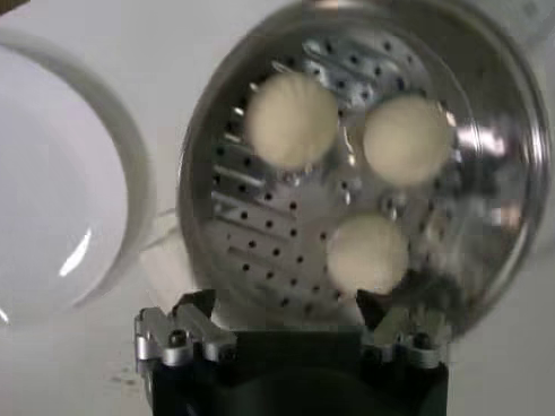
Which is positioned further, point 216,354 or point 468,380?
point 468,380

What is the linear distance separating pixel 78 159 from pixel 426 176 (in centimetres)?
36.9

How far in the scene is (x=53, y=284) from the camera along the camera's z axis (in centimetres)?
44.6

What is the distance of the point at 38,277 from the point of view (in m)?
0.443

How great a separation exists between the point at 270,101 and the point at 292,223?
113 millimetres

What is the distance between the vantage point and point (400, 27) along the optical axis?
0.302m

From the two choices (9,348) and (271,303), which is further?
(9,348)

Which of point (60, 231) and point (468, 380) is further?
point (468, 380)

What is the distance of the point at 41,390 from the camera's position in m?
0.484

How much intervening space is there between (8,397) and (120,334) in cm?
16.8

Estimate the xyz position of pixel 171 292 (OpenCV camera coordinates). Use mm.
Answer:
(-81, 64, 278)

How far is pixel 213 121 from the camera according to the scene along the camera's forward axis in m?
0.304

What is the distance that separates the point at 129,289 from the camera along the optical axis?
1.565 feet

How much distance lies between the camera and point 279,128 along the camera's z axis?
28.4 cm

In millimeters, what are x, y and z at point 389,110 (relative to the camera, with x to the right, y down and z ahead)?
(94, -82, 314)

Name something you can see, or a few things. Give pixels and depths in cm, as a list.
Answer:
- steamer [266, 227]: 34.0 cm
- plate [28, 147]: 40.9 cm

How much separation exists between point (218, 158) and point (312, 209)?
97 millimetres

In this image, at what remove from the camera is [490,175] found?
353 mm
